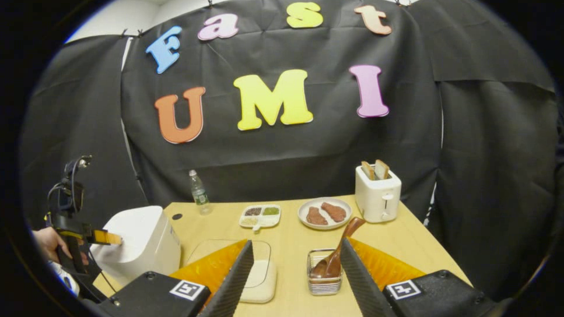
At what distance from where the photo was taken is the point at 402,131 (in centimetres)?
81.7

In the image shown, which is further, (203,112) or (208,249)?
(203,112)

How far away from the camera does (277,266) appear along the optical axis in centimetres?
42.9

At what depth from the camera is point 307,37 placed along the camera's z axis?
77.7 centimetres

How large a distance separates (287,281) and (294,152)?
632mm

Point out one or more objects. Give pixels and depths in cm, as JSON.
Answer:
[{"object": "chopstick holder", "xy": [325, 282], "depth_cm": 28.9}]

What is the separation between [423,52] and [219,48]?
1.174m

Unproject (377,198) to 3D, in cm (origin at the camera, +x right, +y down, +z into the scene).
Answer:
(30.3, 14.4, 52.3)

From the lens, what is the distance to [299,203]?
778 millimetres

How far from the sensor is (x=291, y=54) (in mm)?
809

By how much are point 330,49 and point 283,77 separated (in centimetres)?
31.4

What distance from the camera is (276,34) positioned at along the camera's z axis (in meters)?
0.781

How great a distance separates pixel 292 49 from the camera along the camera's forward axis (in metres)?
0.801

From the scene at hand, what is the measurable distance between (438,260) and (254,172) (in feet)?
2.806

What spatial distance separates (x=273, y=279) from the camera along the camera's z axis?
0.356 metres

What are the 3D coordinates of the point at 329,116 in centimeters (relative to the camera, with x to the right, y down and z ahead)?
(22.2, -22.9, 83.9)

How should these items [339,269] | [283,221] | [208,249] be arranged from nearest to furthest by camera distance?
[339,269]
[208,249]
[283,221]
